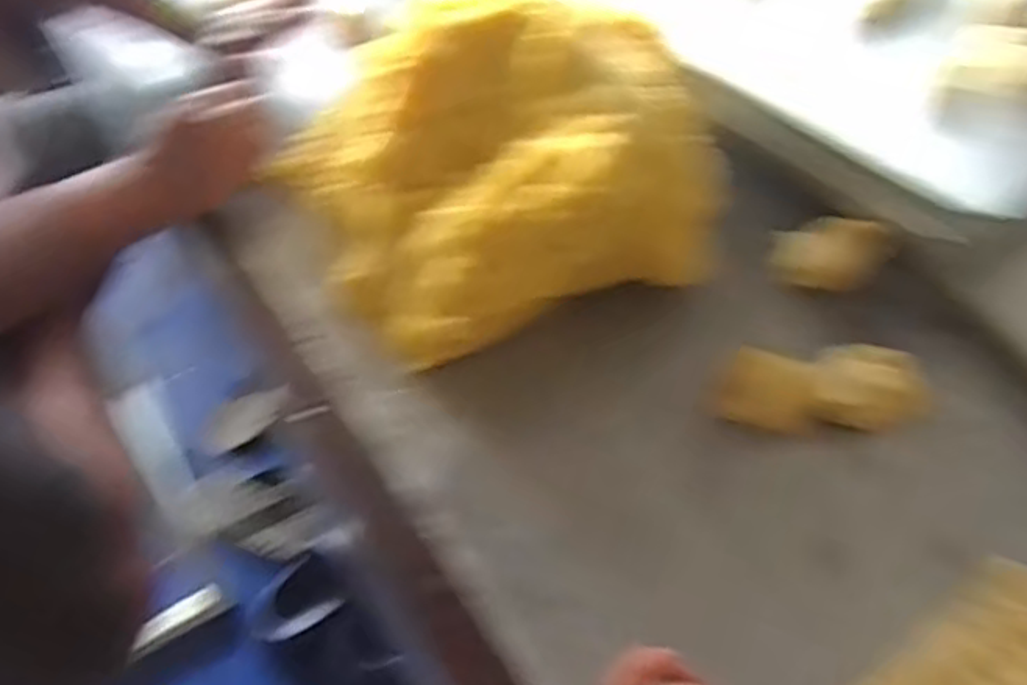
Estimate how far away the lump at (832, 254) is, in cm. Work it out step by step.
Endpoints: (773, 240), (894, 252)
Real size ~ 9.1 cm
Size in the image = sqrt((894 - 773)**2 + (252 - 240)**2) = 122 px
Focal length ~ 870 px
Depth = focal length * real size / size in the image = 870 * 9.1 / 122 = 64.9 cm
